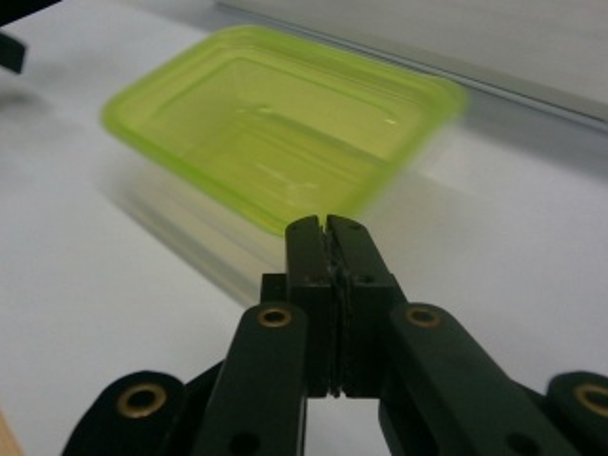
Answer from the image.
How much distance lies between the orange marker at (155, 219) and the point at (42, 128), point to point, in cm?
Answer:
Not in view.
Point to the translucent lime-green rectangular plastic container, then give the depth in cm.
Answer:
(285, 130), 26.3 cm
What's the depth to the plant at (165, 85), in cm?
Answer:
Not in the image.
